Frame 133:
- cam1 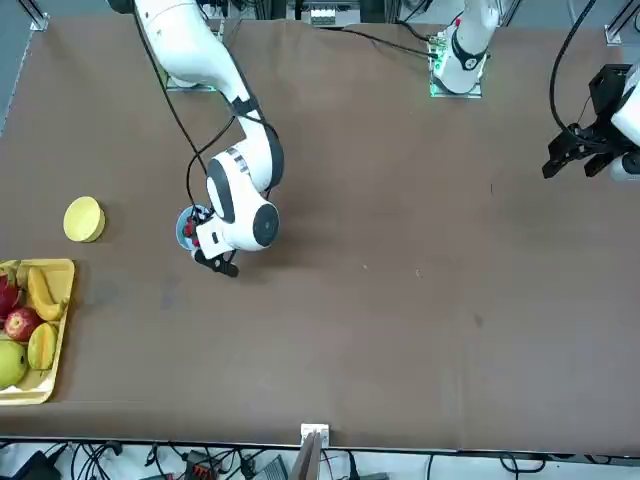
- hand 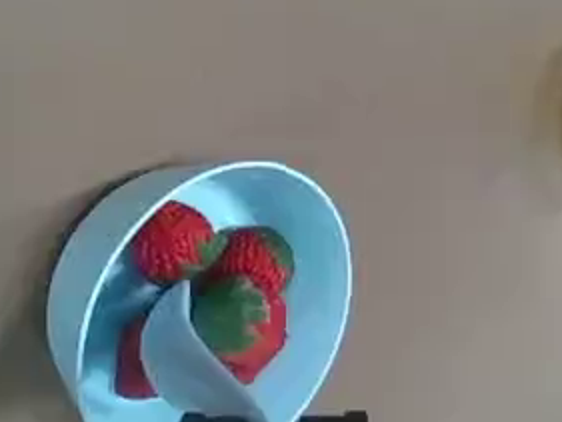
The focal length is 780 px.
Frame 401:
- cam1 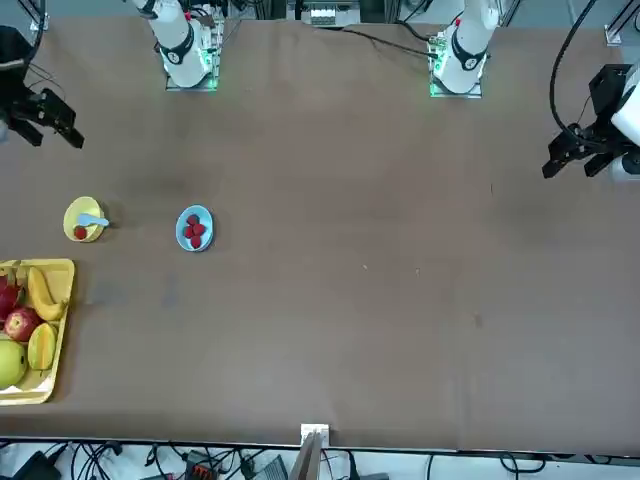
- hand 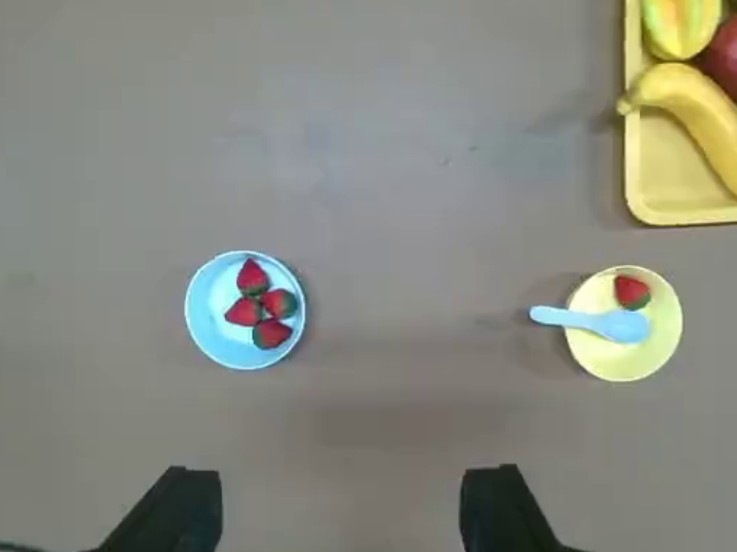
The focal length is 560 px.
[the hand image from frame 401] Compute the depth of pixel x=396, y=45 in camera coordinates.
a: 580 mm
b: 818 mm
a
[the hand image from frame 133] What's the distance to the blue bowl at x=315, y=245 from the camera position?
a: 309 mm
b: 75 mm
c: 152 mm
a
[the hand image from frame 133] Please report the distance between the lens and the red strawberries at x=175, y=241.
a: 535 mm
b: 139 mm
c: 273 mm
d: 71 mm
c
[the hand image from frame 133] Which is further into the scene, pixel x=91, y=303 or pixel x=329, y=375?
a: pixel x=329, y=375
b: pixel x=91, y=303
a
